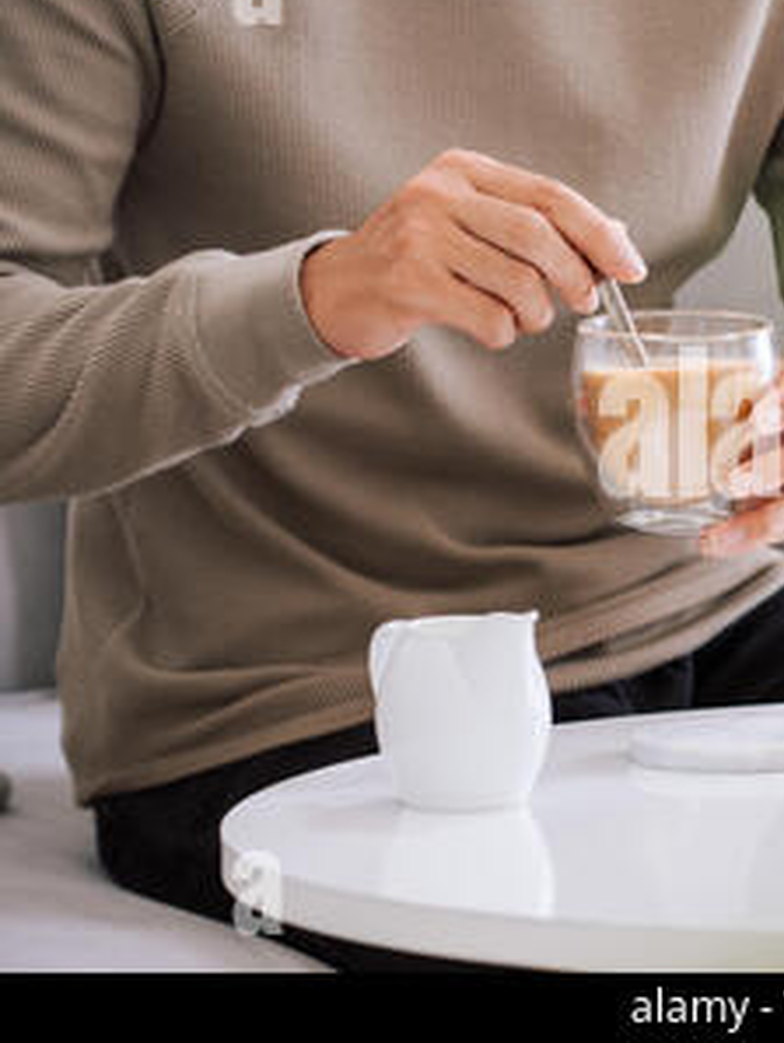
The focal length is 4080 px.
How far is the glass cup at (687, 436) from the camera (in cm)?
175.4
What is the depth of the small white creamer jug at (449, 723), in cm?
172.3
